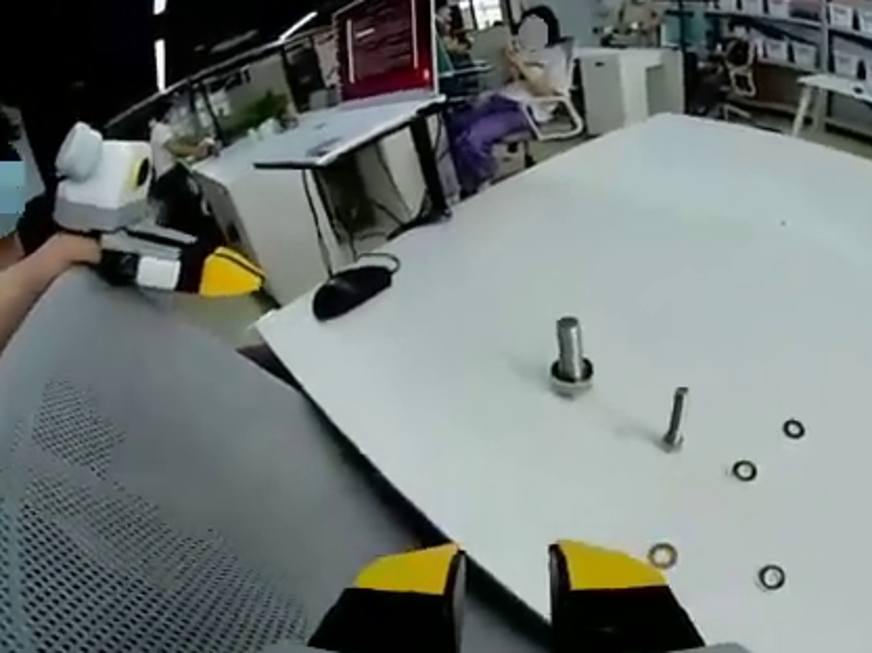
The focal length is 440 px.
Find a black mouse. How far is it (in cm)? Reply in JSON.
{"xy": [350, 285], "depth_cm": 54.1}
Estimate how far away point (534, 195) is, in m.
0.716
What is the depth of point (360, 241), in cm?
254.2
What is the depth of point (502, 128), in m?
2.240
